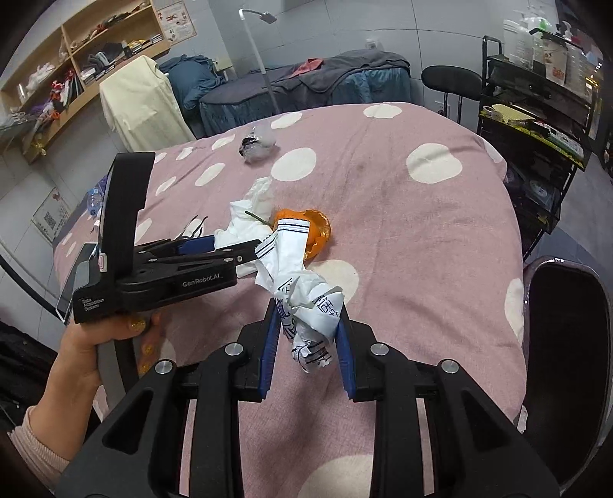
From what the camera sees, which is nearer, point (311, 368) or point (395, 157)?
point (311, 368)

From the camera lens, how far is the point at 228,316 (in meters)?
0.192

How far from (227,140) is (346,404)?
23.43 inches

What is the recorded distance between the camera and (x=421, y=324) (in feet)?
0.460

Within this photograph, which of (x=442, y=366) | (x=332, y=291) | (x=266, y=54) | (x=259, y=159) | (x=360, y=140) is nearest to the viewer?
(x=442, y=366)

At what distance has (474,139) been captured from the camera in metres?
0.260

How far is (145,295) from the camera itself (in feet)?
0.364

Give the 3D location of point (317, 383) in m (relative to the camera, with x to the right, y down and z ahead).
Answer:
(0.007, 0.087, 0.133)

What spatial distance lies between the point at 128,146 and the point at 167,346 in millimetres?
1536

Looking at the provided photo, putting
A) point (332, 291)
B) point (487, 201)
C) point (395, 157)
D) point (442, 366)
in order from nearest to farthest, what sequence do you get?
point (442, 366) < point (332, 291) < point (487, 201) < point (395, 157)

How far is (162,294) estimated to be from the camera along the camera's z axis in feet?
0.393

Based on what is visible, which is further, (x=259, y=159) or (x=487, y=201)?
(x=259, y=159)

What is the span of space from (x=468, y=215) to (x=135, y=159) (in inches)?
10.54

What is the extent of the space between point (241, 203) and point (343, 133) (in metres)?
0.193

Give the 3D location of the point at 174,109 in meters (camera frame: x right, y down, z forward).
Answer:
(-0.853, -0.891, 1.148)

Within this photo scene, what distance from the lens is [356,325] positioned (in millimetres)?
96

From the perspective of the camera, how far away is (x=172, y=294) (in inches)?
4.95

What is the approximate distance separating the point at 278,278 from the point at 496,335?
0.151 metres

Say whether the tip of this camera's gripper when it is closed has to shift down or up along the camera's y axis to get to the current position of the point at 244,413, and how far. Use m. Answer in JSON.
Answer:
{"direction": "down", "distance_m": 0.072}

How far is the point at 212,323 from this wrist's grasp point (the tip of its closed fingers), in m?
0.107

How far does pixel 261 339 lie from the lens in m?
0.087

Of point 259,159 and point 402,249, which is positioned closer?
point 402,249

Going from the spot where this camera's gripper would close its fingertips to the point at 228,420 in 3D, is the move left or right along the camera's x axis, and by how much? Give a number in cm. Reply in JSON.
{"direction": "left", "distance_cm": 2.2}

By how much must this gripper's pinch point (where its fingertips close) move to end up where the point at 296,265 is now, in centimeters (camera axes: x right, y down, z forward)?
(-0.7, -2.7, 0.3)

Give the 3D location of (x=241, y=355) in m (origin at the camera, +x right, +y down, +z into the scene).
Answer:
(-0.023, 0.038, 0.075)

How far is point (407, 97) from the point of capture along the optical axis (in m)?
0.859

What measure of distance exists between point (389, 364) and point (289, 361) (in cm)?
10.0
